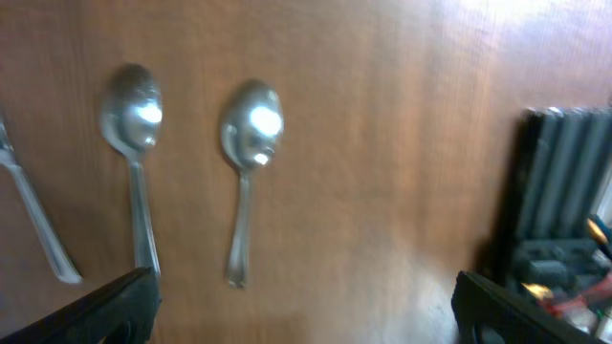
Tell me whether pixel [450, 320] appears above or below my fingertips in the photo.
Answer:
below
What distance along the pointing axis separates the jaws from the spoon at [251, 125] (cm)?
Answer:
16.0
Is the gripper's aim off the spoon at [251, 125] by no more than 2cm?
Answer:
nope
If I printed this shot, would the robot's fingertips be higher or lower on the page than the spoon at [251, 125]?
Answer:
lower
